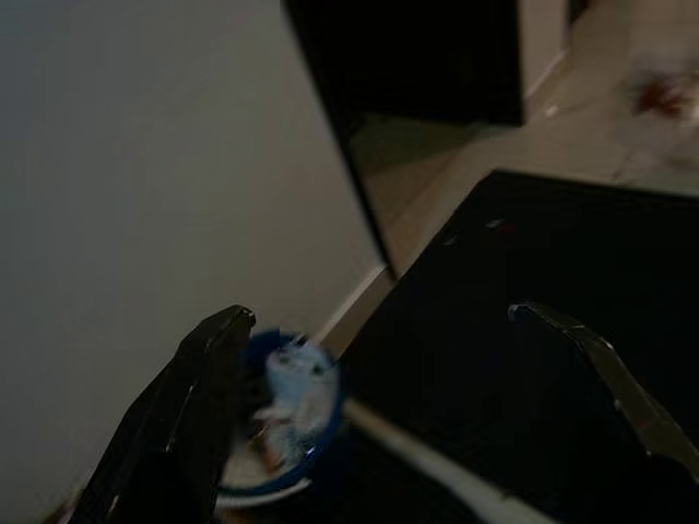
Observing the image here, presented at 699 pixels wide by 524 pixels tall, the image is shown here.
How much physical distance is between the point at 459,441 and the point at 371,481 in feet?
0.614

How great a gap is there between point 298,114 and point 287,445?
24.30 inches

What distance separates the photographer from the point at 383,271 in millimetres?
1164

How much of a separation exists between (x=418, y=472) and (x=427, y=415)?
0.112 meters

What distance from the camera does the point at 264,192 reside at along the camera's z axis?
0.836 metres

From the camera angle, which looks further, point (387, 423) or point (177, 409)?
point (387, 423)

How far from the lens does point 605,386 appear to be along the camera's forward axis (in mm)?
77

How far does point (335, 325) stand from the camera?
1.074 metres

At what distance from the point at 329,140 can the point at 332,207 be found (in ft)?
0.467

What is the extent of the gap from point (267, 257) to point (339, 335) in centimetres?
30.9

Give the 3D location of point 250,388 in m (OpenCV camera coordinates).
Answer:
(-0.210, 0.258, 0.902)

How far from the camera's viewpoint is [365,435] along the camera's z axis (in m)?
0.934

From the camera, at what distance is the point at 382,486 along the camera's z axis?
857mm

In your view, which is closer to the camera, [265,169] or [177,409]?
[177,409]

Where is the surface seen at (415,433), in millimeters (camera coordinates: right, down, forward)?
(124, 353, 910)

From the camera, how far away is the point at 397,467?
2.867 ft

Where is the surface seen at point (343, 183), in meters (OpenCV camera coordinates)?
(-0.024, -0.165, 0.967)

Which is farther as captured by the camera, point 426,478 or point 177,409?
point 426,478

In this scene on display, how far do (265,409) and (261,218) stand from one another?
0.373 m

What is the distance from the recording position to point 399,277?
1.225m

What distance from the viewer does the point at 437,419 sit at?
0.911 meters
